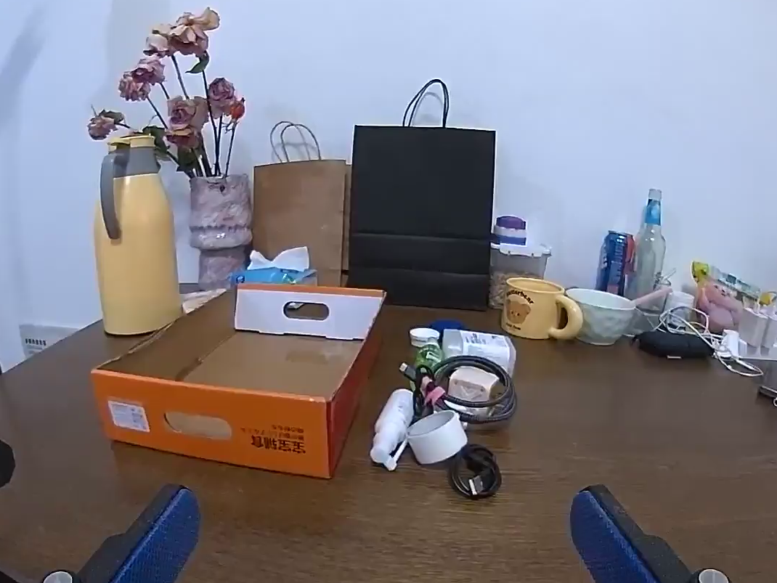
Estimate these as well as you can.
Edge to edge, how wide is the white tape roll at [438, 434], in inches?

2 inches

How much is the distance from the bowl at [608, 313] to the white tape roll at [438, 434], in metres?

0.42 metres

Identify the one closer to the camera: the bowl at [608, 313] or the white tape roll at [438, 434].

the white tape roll

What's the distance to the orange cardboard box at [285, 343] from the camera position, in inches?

23 inches

